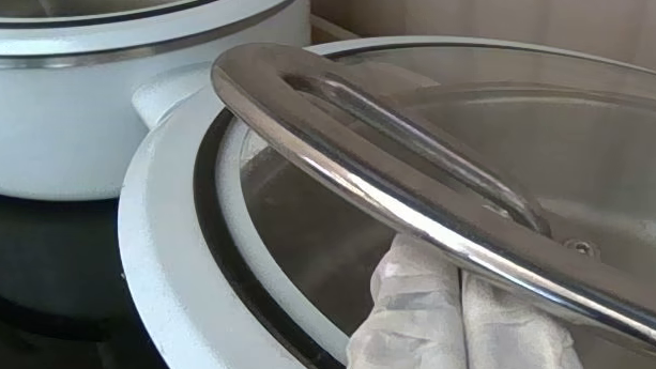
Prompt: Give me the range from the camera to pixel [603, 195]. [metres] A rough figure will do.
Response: approx. 0.36m

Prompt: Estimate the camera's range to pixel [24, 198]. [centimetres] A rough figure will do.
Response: approx. 51cm

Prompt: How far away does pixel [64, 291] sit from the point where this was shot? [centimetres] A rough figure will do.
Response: approx. 43cm

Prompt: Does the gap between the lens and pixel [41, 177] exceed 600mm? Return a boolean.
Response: false

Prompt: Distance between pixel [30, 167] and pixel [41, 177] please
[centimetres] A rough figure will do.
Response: approx. 1cm

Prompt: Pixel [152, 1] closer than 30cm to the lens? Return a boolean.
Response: false

